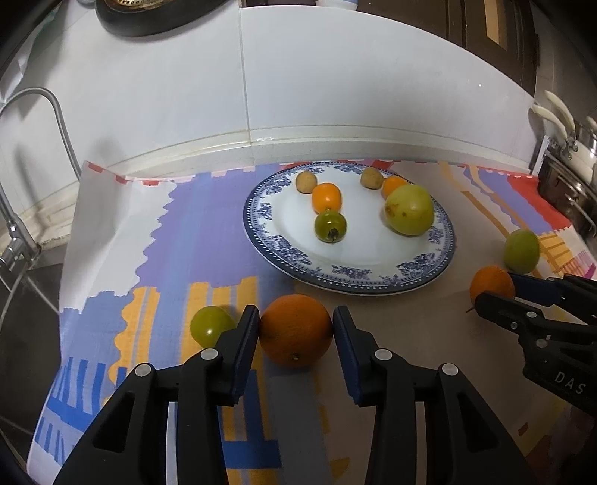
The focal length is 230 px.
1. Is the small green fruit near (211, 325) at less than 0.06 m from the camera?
no
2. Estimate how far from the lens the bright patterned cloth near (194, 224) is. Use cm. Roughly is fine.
23 cm
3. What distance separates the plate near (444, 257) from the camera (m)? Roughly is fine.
0.17 m
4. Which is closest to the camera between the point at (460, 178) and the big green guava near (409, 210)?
the big green guava near (409, 210)
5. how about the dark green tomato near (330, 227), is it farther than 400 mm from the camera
no
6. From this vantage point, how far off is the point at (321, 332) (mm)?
108 mm
